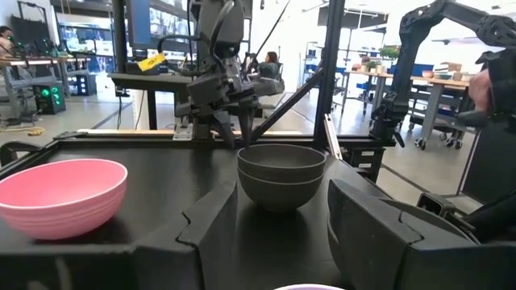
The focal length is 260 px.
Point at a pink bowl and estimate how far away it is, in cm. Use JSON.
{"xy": [61, 196], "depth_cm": 40.1}
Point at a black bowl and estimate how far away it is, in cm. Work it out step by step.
Location: (278, 196)
Edge pixels: (244, 189), (314, 194)
Apparent size = sqrt((314 - 244)^2 + (194 - 189)^2) = 70 px
Physical size ≈ 11.4 cm
Depth = focal length * physical size / apparent size = 260 * 11.4 / 70 = 42.3 cm
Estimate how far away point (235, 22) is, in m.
0.370
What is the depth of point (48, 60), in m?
4.678
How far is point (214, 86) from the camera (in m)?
0.391
